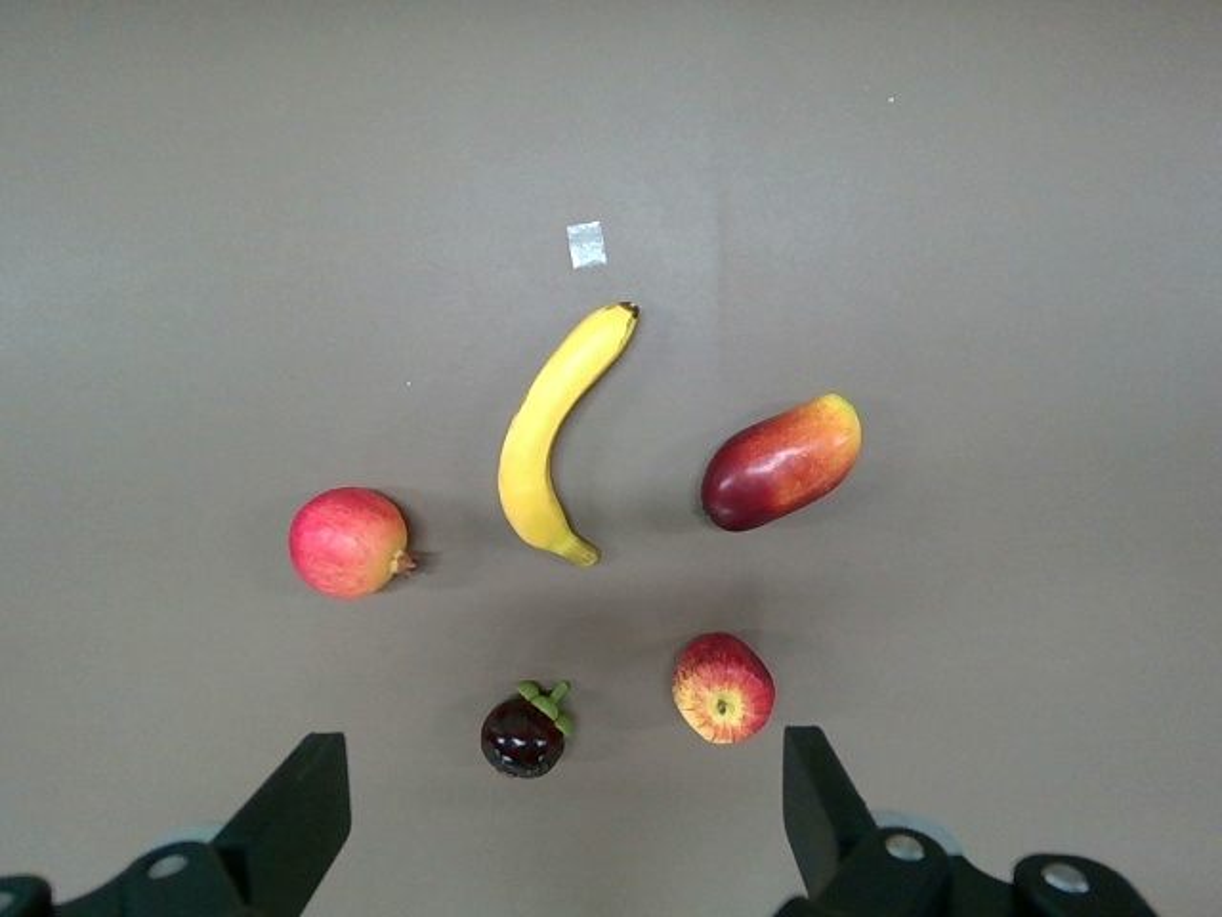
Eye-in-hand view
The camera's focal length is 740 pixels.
From the camera's spot, on which side of the red apple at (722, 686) should I tell someone to look for the yellow banana, right or left? Answer in JSON.
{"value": "left"}

If some code reports x(the red apple) < x(the yellow banana) for this photo, which way across the image, right or left, does its x-axis run? Answer in JSON.
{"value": "left"}

Where should a highlight box go to cover the round red-pink fruit at (350, 533), right or left? Answer in JSON.
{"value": "left"}

In top-left-origin pixel coordinates, would checking whether the y of the yellow banana is below the y of the red apple numerically return true? Answer in JSON.
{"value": "yes"}

